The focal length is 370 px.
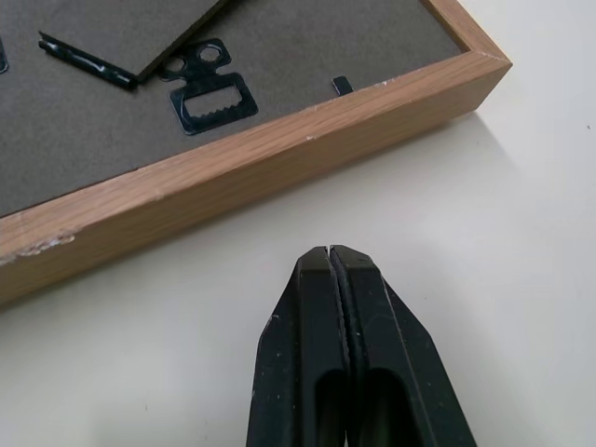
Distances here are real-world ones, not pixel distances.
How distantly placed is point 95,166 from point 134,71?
36mm

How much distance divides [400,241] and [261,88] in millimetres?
68

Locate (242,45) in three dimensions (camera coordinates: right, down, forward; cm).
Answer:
(-1.8, -6.3, 12.8)

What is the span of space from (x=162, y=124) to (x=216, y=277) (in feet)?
0.16

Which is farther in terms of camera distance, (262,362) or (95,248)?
(95,248)

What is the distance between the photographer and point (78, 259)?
0.325 feet

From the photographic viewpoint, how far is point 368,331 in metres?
0.06

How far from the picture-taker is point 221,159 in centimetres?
10.1

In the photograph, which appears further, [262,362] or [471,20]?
[471,20]

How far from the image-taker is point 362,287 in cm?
7.1

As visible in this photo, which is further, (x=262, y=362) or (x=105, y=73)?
(x=105, y=73)

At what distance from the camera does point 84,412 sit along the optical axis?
0.309 ft

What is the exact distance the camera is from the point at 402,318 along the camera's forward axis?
67 millimetres

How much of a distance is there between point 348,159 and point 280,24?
0.06m

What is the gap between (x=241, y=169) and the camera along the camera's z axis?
0.337 feet

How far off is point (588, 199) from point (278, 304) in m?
0.13

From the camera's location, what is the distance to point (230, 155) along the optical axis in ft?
0.34

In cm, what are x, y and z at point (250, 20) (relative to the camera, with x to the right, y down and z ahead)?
(-1.5, -7.4, 13.3)

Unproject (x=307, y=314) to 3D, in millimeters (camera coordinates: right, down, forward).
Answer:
(3, 16, 65)

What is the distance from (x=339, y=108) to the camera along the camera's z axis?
0.363 feet

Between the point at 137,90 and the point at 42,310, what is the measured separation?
2.80 inches
